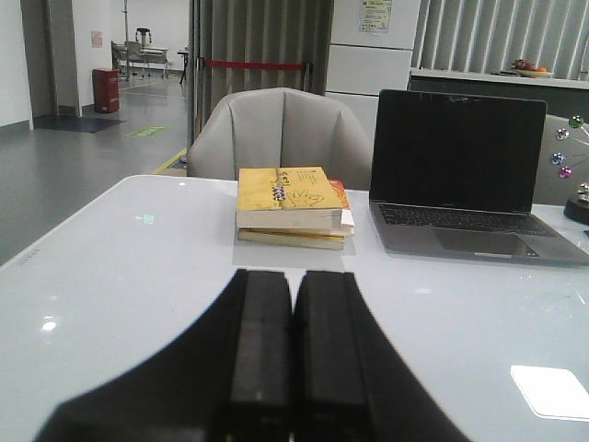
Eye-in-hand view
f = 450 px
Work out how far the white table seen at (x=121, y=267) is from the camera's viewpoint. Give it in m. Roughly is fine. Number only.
0.56
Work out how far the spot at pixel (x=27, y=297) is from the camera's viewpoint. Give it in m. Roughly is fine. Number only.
0.48
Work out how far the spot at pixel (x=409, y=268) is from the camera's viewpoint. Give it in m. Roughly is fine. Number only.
0.61
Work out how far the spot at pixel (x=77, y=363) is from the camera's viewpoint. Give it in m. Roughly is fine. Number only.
0.39
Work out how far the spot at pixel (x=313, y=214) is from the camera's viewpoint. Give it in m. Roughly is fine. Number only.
0.61
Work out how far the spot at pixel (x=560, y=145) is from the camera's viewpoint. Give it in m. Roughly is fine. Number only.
0.87
